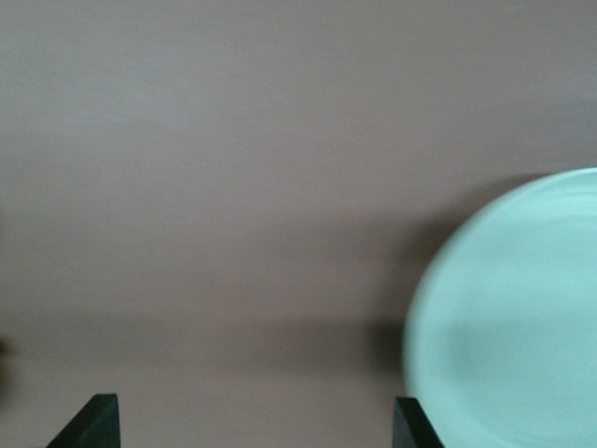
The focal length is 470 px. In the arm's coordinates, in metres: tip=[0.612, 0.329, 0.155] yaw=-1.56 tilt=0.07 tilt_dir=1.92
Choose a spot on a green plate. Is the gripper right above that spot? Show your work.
Green plate: pixel (554, 331)
Going straight down, the gripper lands at: (289, 292)
Error right in the picture ≈ 0.176 m
Error up in the picture ≈ -0.025 m
Picture right, in the arm's axes = (cos(yaw), sin(yaw)) = (cos(-1.56), sin(-1.56)) = (0.011, -1.000)
Picture up, in the arm's axes = (-sin(yaw), cos(yaw)) = (1.000, 0.011)
Move = error right × picture right + error up × picture up = 0.176 × (0.011, -1.000) + (-0.025) × (1.000, 0.011) = (-0.023, -0.176) m
New position = tip + move = (0.612, 0.329) + (-0.023, -0.176) = (0.589, 0.153) m
Length of the move = √((-0.023)² + (-0.176)²) = 0.177 m
Lined up (within 0.02 m)? 0.177 ≥ 0.02, so no
